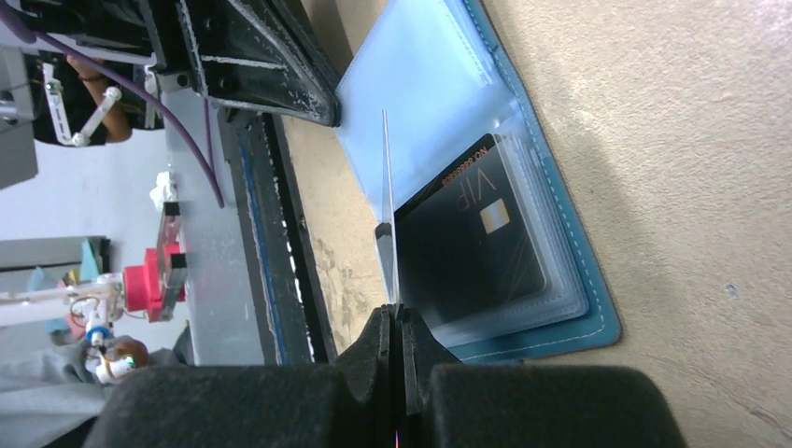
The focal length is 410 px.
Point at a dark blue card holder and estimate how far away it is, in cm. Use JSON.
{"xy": [430, 72], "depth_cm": 15.2}
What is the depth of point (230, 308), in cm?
48.8
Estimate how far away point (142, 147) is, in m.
2.844
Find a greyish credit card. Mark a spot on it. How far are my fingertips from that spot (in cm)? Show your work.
Where the fingertips would meet: pixel (396, 328), depth ~ 14.6 cm
Greyish credit card: pixel (469, 263), depth ~ 14.5 cm
Forward = object depth - fingertip depth = 14.5 - 14.6 = -0.1 cm
Right of the fingertips ~ 2.6 cm
Down from the fingertips ~ -2.3 cm
Total distance = sqrt(forward**2 + right**2 + down**2) = sqrt((-0.1)**2 + 2.6**2 + (-2.3)**2) = 3.5 cm
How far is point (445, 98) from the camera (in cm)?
14.8
